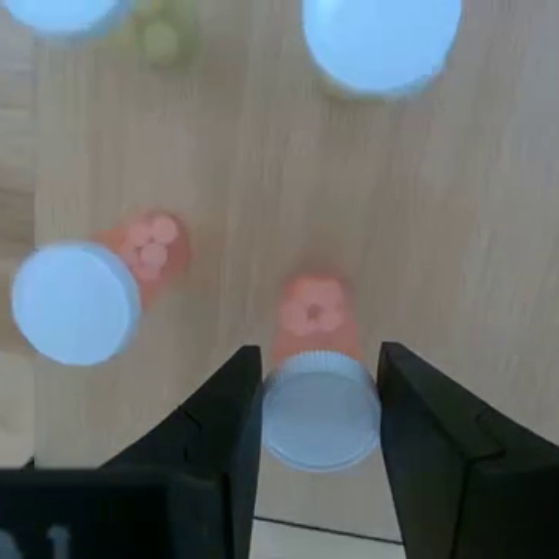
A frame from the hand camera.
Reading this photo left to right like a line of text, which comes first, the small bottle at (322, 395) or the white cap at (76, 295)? The white cap.
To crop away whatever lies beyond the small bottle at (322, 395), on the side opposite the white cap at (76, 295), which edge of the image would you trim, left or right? Right.
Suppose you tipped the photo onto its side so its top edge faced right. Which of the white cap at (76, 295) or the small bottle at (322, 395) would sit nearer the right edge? The white cap.
